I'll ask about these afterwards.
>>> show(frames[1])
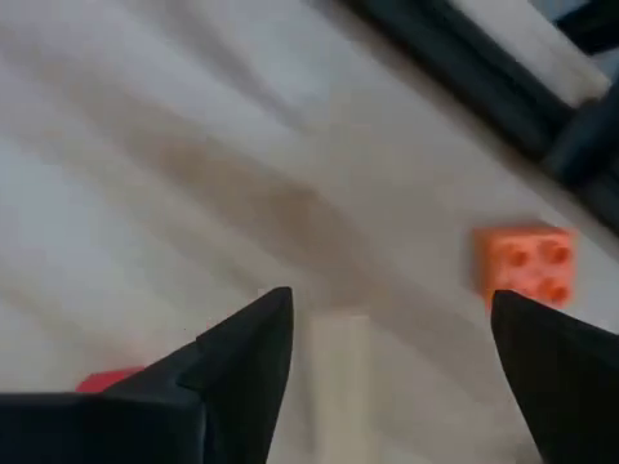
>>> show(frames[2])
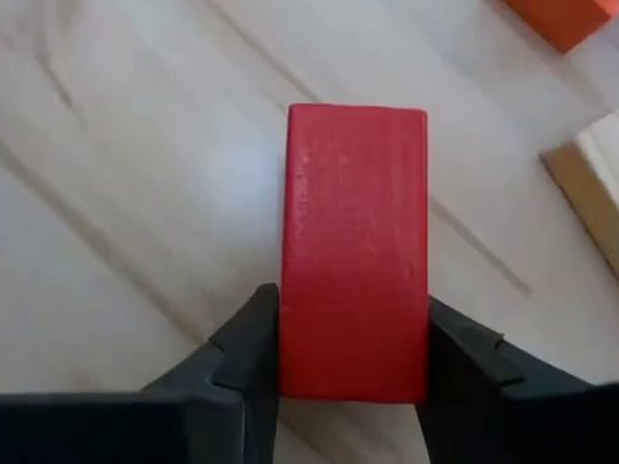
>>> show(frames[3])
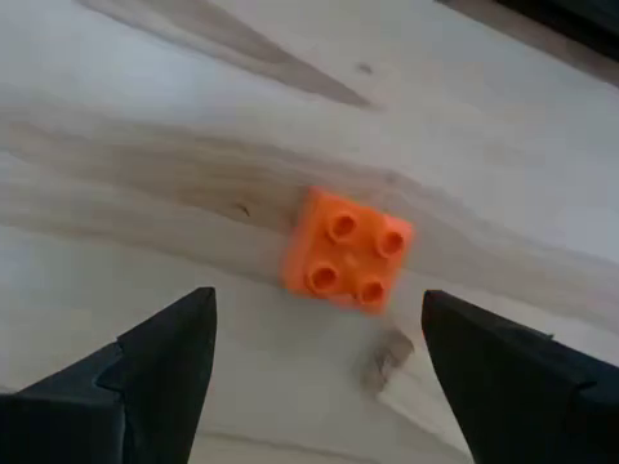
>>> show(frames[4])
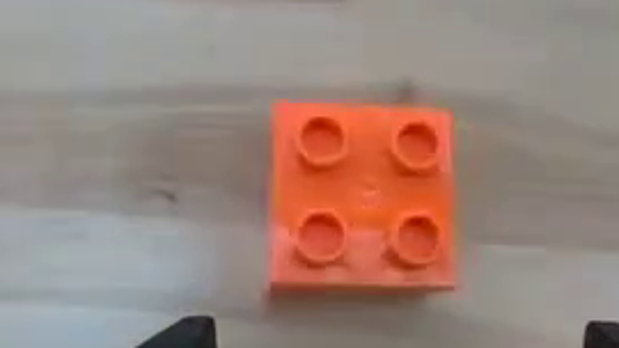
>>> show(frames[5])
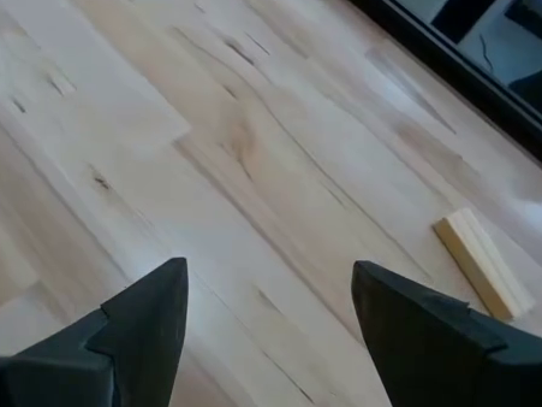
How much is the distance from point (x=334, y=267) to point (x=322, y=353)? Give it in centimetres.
about 5.3 centimetres

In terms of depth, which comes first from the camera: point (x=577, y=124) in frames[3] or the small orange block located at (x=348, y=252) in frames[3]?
the small orange block located at (x=348, y=252) in frames[3]

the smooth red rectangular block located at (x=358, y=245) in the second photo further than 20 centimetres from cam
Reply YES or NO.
NO

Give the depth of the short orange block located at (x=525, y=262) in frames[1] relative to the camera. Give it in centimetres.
about 16.1 centimetres

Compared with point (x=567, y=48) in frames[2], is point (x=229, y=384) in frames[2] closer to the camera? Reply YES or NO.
YES

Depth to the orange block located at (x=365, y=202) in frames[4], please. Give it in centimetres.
about 12.7 centimetres

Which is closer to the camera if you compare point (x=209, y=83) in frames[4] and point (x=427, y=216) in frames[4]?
point (x=427, y=216) in frames[4]

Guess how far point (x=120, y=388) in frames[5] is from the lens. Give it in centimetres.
about 6.0 centimetres

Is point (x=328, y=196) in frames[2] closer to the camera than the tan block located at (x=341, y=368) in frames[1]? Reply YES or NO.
YES

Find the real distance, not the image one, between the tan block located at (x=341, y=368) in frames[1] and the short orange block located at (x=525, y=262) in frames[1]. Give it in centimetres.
about 9.4 centimetres

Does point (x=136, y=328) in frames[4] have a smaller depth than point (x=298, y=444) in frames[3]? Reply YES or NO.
YES

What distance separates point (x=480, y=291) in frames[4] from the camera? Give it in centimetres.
about 14.6 centimetres

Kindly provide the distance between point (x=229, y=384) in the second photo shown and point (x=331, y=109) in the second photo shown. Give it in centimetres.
about 5.8 centimetres

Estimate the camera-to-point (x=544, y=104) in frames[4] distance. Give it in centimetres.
about 15.7 centimetres

